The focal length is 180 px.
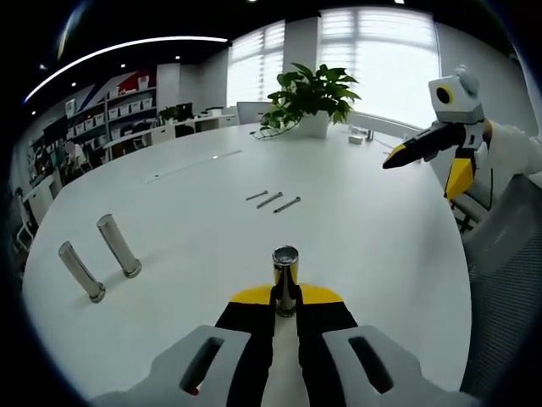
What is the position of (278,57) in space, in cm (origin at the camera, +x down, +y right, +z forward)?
(-257.8, -7.7, 229.2)

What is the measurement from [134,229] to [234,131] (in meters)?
0.816

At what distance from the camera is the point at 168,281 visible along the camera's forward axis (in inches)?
5.20

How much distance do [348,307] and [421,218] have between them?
21.8cm

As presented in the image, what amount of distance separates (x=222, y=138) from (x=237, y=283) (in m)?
0.698

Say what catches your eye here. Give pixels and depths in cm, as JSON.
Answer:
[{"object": "potted plant", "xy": [310, 94], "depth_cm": 65.3}]

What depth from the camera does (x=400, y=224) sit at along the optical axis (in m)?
0.221

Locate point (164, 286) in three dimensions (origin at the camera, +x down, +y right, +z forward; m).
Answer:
(0.072, -0.107, 0.126)

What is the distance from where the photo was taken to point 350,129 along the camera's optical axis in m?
1.231

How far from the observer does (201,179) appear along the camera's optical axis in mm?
325

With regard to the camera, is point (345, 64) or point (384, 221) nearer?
point (384, 221)

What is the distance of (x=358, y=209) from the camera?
251 millimetres

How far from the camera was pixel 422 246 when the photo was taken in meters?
0.179

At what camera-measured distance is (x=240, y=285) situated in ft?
0.460

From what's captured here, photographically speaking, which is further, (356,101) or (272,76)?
(272,76)

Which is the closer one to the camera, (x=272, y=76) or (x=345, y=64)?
(x=345, y=64)

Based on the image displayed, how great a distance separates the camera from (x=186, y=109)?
2.734m

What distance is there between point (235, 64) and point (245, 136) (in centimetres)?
365.4
